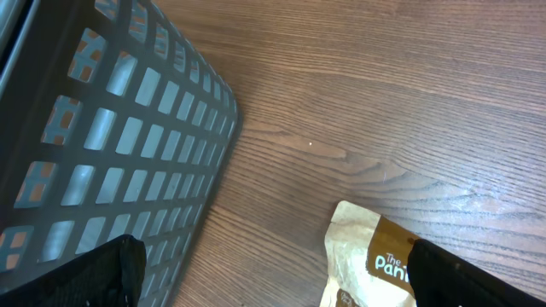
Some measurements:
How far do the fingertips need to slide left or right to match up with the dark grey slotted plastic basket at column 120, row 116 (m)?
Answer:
left: 0.096 m
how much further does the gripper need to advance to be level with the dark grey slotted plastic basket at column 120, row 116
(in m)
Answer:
0.096 m
